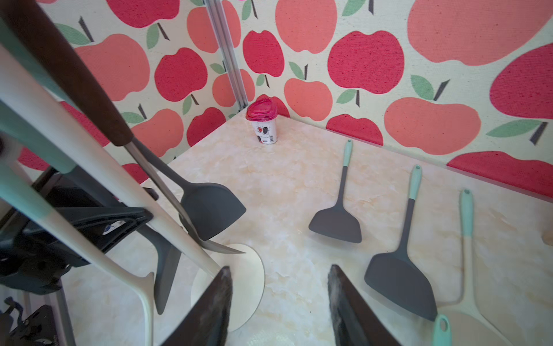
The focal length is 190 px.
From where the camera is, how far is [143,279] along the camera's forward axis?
0.675 feet

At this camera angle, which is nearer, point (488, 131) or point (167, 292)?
point (167, 292)

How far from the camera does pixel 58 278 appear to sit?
0.175m

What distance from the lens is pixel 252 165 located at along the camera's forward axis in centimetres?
57.4

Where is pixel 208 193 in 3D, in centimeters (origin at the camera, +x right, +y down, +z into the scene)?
(-10.6, 3.8, 29.8)

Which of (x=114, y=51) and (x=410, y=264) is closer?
(x=410, y=264)

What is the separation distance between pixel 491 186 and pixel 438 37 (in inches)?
12.18

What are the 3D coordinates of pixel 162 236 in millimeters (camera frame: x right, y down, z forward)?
(-137, 76, 229)

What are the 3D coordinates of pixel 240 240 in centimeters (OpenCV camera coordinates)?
(-8.2, 15.0, 42.1)

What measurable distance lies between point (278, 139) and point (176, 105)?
372 mm

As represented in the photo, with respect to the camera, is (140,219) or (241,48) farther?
(241,48)

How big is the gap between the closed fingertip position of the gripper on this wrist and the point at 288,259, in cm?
30.7

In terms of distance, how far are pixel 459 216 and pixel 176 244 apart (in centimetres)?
50.2

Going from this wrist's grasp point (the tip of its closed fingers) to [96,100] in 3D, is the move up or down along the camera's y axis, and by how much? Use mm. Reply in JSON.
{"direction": "up", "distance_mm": 96}

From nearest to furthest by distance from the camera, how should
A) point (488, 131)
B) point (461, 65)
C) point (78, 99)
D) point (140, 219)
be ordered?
point (78, 99)
point (140, 219)
point (461, 65)
point (488, 131)

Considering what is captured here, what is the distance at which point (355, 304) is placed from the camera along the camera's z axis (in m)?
0.071

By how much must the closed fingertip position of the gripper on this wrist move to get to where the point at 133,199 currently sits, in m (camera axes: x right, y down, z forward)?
(-0.137, -0.022, 0.087)

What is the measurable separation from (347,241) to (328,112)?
1.310 feet

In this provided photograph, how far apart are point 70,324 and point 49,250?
0.347m

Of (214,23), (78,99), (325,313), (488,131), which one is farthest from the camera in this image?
(214,23)

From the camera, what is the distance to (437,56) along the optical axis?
1.279 ft

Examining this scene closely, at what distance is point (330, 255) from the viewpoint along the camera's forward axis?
1.217 feet

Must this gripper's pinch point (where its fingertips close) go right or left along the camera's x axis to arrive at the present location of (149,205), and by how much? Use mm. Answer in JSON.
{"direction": "left", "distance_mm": 130}

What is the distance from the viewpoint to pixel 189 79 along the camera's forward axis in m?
0.674

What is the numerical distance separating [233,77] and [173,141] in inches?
13.05

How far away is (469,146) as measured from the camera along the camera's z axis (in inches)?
17.33

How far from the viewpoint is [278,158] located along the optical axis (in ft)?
1.888
